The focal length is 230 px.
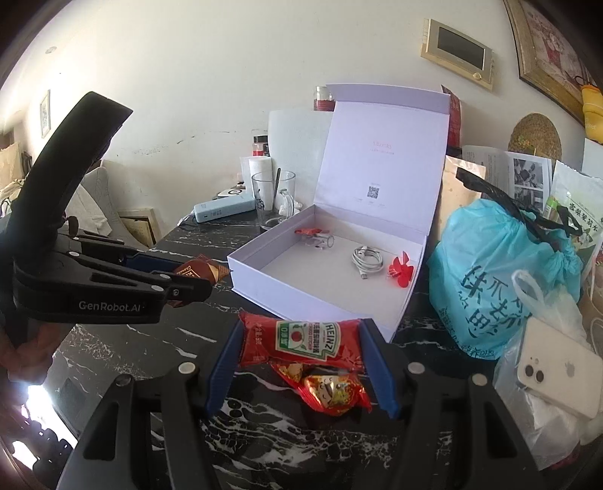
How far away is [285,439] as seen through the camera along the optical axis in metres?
0.162

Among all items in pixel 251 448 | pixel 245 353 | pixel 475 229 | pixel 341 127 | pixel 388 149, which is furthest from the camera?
pixel 341 127

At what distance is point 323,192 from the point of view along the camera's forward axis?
0.429 metres

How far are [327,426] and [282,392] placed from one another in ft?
0.189

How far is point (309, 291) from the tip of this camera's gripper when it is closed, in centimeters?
19.3

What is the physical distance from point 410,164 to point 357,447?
40.0 cm

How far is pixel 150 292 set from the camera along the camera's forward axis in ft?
0.312

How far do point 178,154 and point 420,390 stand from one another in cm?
93.9

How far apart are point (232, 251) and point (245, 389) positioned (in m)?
0.267

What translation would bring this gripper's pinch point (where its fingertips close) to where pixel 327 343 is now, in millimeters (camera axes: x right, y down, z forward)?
(13, 6, -16)

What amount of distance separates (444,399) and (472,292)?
18.2 cm

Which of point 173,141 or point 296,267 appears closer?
point 296,267

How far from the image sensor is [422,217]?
0.341 meters

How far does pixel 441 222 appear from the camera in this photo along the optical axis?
0.331 m

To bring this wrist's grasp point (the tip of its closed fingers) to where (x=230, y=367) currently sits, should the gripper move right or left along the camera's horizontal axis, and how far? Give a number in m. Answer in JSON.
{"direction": "left", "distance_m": 0.031}

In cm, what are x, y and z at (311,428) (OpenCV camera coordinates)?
(1.0, 15.2, 17.1)

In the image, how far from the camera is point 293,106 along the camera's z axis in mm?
566

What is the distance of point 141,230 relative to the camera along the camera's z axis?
0.934m

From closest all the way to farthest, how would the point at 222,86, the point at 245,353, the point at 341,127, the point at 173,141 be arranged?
1. the point at 245,353
2. the point at 341,127
3. the point at 222,86
4. the point at 173,141

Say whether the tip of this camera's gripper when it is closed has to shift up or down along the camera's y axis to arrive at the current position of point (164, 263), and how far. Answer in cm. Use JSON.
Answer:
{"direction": "up", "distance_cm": 3.4}

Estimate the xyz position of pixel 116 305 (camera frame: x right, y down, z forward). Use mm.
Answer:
(-81, 20, 78)

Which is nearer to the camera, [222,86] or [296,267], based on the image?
[296,267]

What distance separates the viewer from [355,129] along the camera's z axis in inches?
14.77

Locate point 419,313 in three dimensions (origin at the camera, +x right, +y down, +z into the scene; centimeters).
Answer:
(16.4, 7.2, 28.3)

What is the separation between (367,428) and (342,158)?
0.416m

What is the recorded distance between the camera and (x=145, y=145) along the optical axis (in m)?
0.721

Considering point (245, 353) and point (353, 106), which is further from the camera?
point (353, 106)
